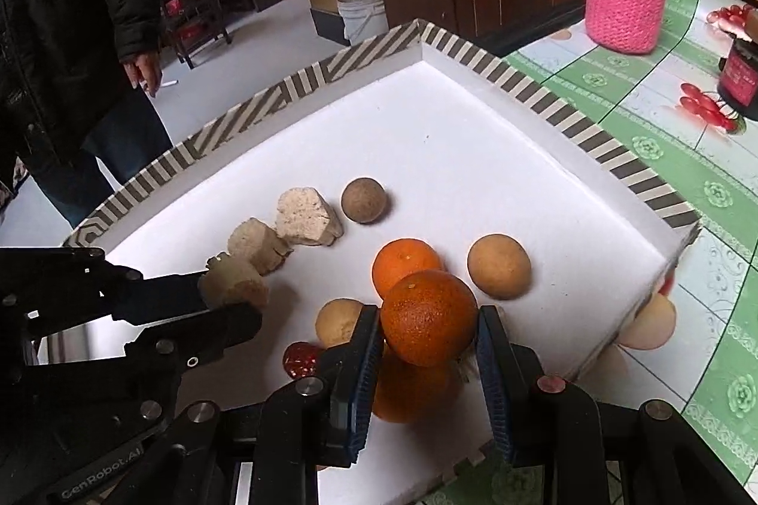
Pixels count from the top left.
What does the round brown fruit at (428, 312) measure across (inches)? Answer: 1.2 in
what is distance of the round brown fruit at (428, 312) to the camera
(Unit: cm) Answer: 10.4 cm
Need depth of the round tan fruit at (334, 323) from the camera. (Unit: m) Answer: 0.140 m
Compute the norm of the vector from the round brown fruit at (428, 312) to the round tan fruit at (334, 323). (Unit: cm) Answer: 5.4 cm
